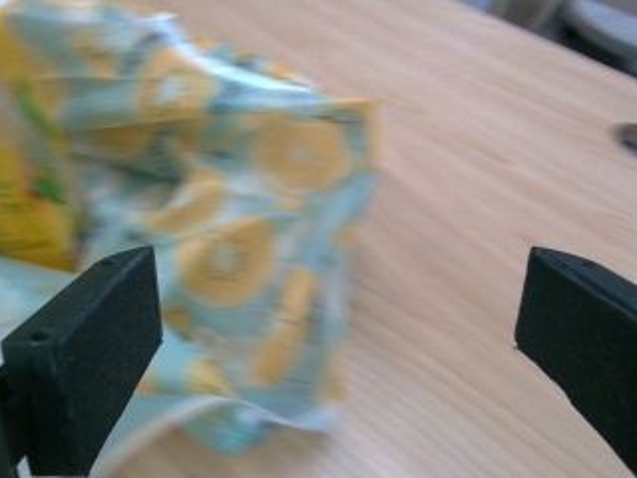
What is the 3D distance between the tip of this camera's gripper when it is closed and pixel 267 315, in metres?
0.085

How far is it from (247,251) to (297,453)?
8.7 cm

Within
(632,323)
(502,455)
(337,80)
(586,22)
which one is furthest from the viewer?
(586,22)

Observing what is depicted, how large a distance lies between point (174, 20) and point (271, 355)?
1.081 feet

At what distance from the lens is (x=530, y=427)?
0.640ft

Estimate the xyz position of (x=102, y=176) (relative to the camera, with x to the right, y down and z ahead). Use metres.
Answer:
(-0.118, -0.034, 0.231)

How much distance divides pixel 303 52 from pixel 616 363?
34.8 cm

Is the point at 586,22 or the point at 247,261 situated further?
the point at 586,22

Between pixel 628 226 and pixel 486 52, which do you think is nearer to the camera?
pixel 628 226

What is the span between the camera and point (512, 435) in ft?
0.631

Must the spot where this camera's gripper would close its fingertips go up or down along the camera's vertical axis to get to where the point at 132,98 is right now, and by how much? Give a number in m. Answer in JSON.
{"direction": "up", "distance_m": 0.076}

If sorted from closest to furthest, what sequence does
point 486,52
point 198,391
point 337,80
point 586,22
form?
point 198,391 → point 337,80 → point 486,52 → point 586,22

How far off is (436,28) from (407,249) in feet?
0.885

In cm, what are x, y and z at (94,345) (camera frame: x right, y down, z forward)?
(-3.6, 1.7, 6.8)

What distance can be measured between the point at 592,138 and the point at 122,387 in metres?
0.361

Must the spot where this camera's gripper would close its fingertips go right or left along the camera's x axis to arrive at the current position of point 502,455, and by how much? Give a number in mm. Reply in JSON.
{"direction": "right", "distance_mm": 74}

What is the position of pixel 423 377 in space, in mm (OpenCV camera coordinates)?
(49, 65, 204)

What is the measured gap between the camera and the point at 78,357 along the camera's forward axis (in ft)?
0.208

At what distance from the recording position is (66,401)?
0.060 metres

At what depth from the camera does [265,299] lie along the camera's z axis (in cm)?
19.0

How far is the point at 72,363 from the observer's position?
0.062 meters

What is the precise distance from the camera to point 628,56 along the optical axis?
1516 mm

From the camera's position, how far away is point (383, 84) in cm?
34.6

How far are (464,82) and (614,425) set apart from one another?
1.098 feet

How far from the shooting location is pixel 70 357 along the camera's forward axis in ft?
0.202

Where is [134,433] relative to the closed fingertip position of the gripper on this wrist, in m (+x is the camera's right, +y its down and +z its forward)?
(-0.070, 0.063, 0.038)
